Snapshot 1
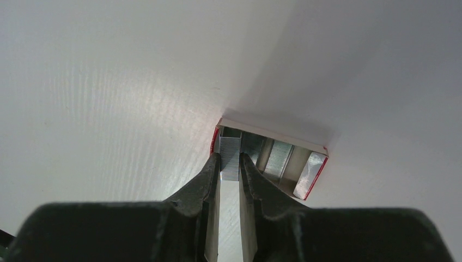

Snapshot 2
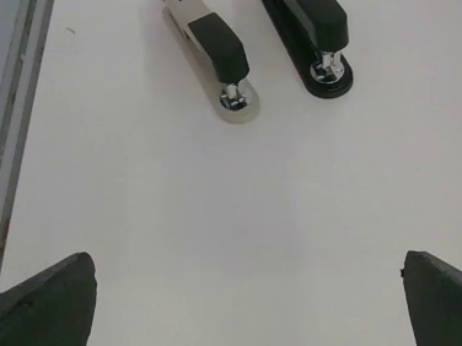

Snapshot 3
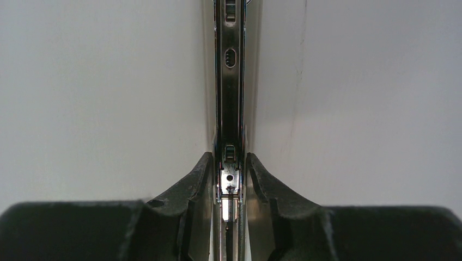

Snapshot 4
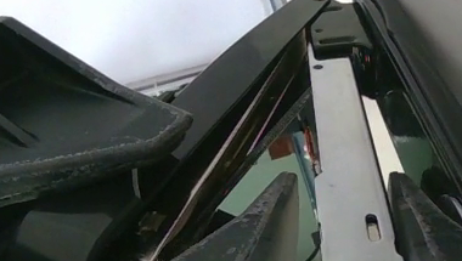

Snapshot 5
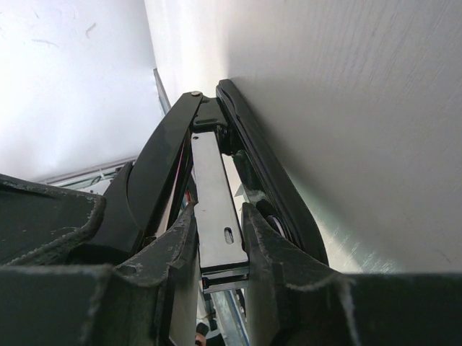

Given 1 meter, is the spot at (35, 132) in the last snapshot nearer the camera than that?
yep

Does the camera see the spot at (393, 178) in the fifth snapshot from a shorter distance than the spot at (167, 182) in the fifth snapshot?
yep

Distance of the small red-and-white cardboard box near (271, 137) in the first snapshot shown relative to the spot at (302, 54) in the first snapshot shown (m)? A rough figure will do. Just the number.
0.05

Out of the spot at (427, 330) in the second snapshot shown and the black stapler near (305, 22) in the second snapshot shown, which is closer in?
spot at (427, 330) in the second snapshot shown

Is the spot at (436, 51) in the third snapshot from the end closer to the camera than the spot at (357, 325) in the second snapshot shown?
yep

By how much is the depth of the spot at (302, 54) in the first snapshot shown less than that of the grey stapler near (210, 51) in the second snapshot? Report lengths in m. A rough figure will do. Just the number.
0.29

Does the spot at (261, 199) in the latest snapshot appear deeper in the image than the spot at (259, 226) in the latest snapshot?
yep

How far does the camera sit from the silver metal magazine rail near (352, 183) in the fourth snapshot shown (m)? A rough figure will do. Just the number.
0.12

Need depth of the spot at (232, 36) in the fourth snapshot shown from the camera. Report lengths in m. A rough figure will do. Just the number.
0.90

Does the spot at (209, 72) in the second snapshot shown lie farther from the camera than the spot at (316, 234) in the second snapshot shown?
yep

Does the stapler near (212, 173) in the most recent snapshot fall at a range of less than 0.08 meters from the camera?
nope

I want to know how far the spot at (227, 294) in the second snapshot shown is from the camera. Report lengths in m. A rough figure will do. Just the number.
0.38

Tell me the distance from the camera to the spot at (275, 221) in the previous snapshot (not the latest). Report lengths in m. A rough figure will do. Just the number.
0.11

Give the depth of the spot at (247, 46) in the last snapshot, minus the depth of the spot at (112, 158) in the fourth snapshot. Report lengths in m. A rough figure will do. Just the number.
0.05

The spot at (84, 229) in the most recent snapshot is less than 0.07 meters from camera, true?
nope

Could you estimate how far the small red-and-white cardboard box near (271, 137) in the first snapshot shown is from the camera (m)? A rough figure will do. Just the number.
0.14

